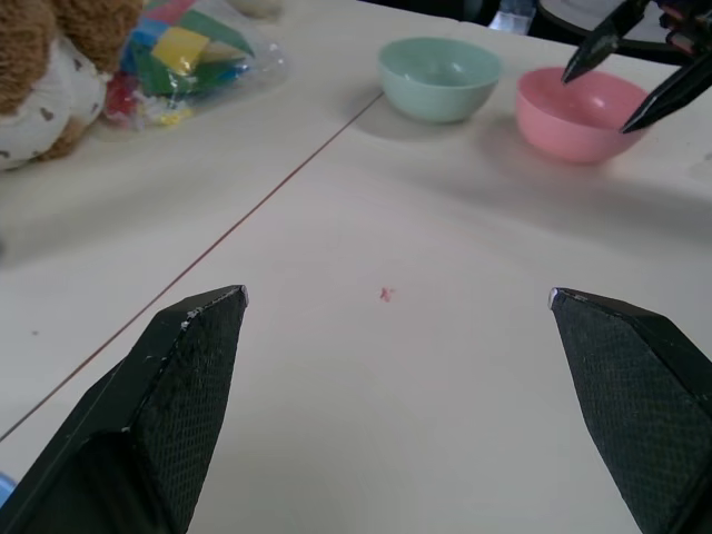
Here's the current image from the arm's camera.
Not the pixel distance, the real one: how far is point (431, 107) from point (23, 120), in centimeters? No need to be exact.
34 centimeters.
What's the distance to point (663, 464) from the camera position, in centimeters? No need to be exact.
7 centimeters.
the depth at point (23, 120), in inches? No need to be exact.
13 inches.
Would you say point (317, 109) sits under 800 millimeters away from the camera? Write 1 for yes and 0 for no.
1
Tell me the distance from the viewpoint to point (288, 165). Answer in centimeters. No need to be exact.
39 centimeters.
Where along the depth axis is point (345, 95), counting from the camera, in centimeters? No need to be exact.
49 centimeters.
